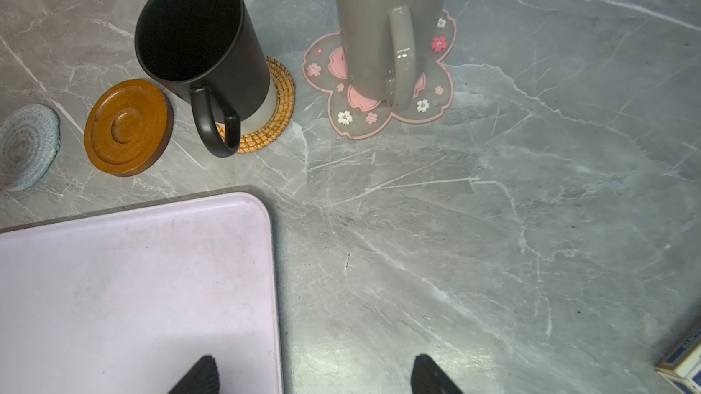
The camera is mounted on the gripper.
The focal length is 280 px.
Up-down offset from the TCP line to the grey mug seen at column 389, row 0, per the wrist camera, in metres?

A correction of 0.116 m up.

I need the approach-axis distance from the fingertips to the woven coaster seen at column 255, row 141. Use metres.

It's 0.229 m.

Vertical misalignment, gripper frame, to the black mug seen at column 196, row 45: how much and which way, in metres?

Offset is 0.096 m up.

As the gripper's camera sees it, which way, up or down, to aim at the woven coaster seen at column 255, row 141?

Looks like up.

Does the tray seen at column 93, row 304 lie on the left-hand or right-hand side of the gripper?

left

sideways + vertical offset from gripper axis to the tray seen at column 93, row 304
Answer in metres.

To center the tray seen at column 93, row 304 on the tool axis, the gripper moves 0.229 m to the left and 0.131 m down.

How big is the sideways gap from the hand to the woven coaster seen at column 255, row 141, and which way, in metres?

0.058 m to the left to line up with the woven coaster seen at column 255, row 141.

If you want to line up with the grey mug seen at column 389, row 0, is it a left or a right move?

For the grey mug seen at column 389, row 0, it's right.

